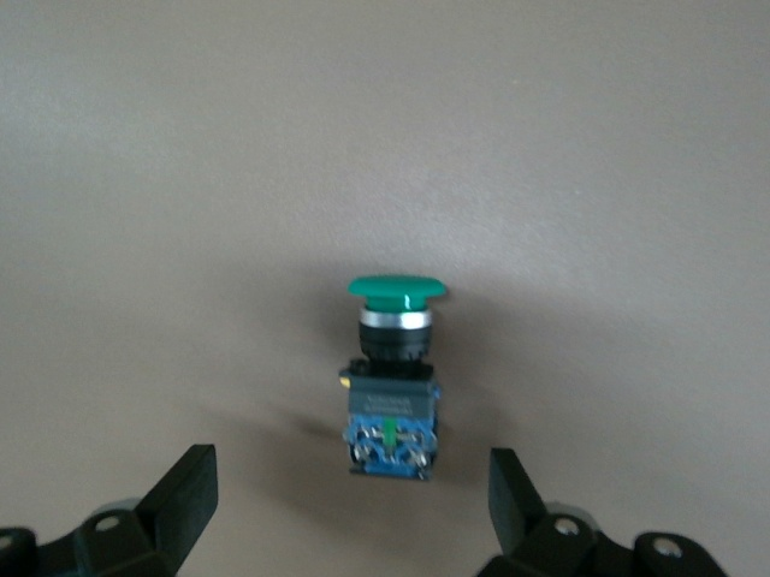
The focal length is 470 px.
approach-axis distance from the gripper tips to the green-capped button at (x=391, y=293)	1.6 cm
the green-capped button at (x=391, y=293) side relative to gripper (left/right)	right
